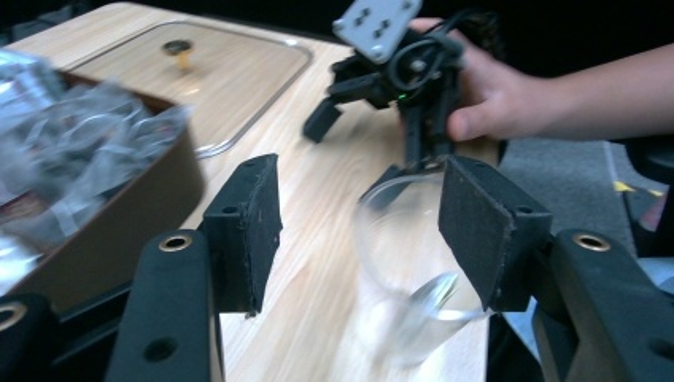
Depth estimate for the spot at pixel x=468, y=137, please.
A: 78.2 cm B: 44.5 cm C: 25.3 cm
C
Of the spot at pixel x=391, y=81 and the spot at pixel x=242, y=96, which has the smaller depth?
A: the spot at pixel x=391, y=81 B: the spot at pixel x=242, y=96
A
Pick the farther one: the spot at pixel x=156, y=202 or the spot at pixel x=46, y=72.
A: the spot at pixel x=46, y=72 B: the spot at pixel x=156, y=202
A
How much is the distance from the spot at pixel x=242, y=96 to the spot at pixel x=442, y=77?
A: 41.6 cm B: 22.4 cm
B
From where this photo was taken, how far away is the spot at pixel x=442, y=77?
A: 24.1 cm B: 10.5 cm C: 15.9 cm D: 6.9 cm
A
Looking at this photo, what's the depth of the spot at pixel x=145, y=131?
A: 51.4 cm B: 76.0 cm C: 23.5 cm D: 34.7 cm
C
How far is the spot at pixel x=391, y=81 located from the spot at pixel x=468, y=137?
A: 4.4 cm B: 11.4 cm C: 2.8 cm D: 7.1 cm
D
Calculate the distance from the spot at pixel x=156, y=202 to the spot at pixel x=46, y=72.
A: 15.6 cm B: 9.2 cm
A
